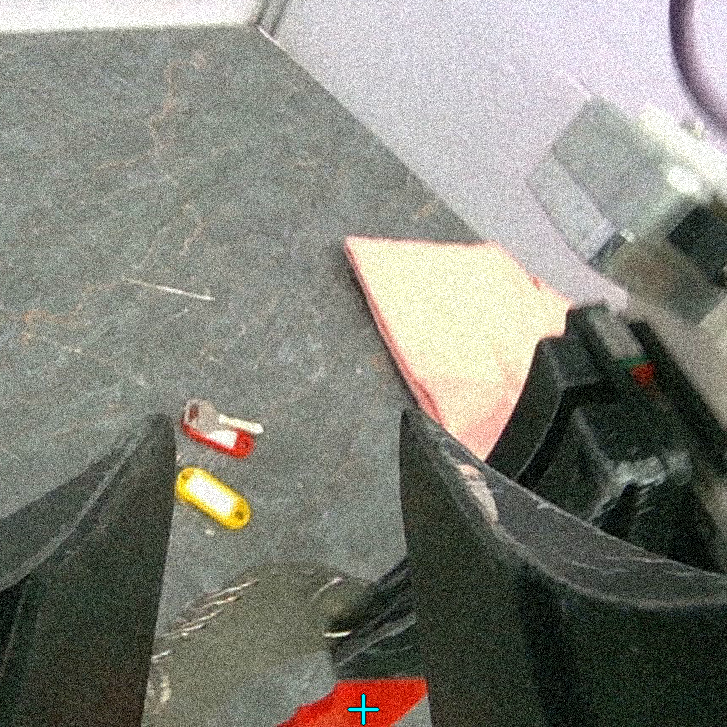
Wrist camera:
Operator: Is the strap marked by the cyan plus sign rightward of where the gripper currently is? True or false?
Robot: True.
